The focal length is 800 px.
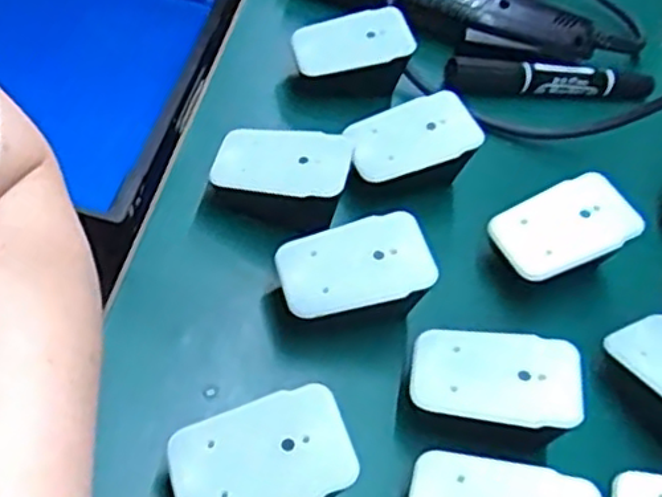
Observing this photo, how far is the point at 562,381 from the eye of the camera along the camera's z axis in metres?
0.354

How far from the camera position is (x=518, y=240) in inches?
16.72

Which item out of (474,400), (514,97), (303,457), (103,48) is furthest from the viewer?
(103,48)

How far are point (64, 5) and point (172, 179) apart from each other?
674 mm

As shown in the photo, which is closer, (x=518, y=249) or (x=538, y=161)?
(x=518, y=249)

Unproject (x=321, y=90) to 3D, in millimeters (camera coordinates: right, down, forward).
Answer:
(-7, -95, 485)

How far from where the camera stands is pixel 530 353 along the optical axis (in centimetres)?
36.3

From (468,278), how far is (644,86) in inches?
8.11

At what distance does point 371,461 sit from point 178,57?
741 millimetres

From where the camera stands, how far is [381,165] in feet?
1.433

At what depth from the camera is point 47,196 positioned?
29.4cm

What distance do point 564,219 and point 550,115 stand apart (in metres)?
0.117

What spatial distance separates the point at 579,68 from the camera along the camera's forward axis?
1.752ft

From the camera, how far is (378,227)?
386 millimetres

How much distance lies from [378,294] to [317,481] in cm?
9.9

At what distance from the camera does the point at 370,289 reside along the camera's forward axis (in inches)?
14.71

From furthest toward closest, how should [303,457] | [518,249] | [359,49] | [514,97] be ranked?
[514,97]
[359,49]
[518,249]
[303,457]

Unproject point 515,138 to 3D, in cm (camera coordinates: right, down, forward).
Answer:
(11.1, -6.7, 50.6)

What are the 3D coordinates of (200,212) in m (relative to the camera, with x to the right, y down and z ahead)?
(-0.068, -0.019, 0.411)

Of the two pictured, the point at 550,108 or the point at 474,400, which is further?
the point at 550,108

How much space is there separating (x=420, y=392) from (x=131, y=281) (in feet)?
0.485

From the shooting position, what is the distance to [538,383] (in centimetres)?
35.5

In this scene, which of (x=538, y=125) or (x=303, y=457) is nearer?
(x=303, y=457)
